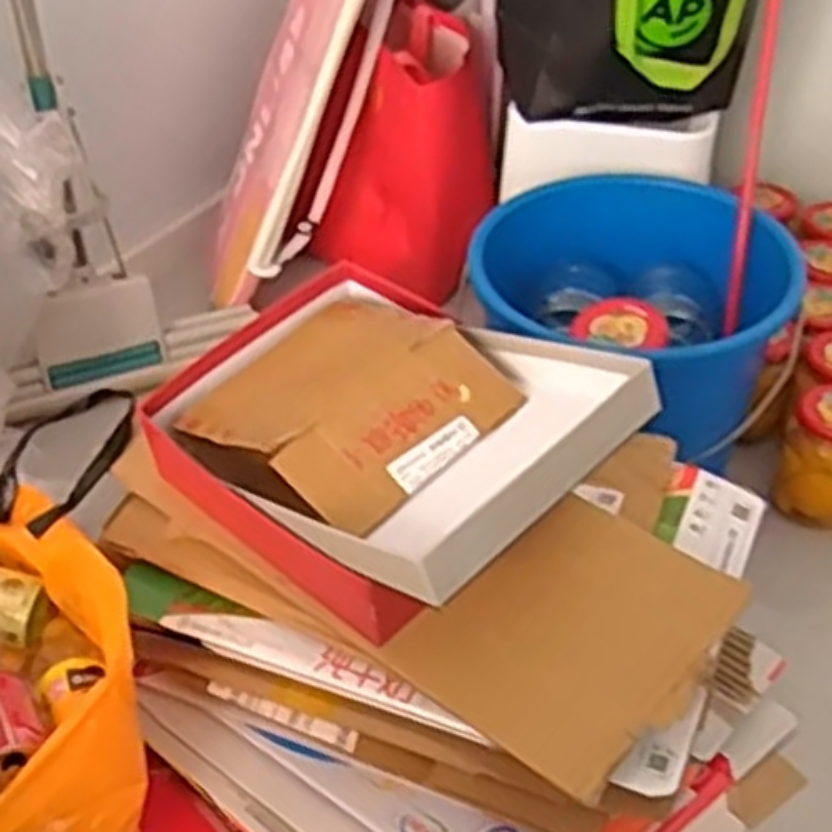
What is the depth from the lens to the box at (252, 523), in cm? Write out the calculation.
Edge pixels: (354, 267), (354, 643)
True size across the view ≈ 28.2 cm
Apparent size = 643 - 267 = 376 px
Focal length ≈ 1150 px
Distance = focal length × true size / apparent size = 1150 × 28.2 / 376 = 86.2 cm
